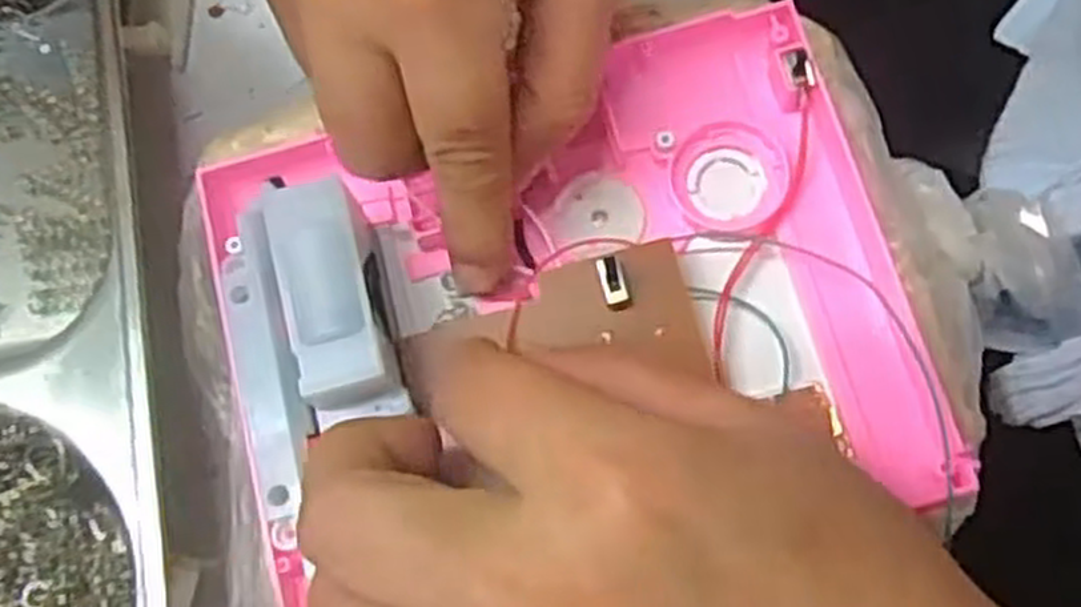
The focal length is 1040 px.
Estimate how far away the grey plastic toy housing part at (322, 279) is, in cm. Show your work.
Opposite edges: (309, 182), (357, 405)
Physical span ≈ 5.2 cm
Span in pixels = √((357 - 309)² + (405 - 182)²) = 228 px
Depth = focal length × physical span / span in pixels = 1040 × 5.2 / 228 = 23.7 cm
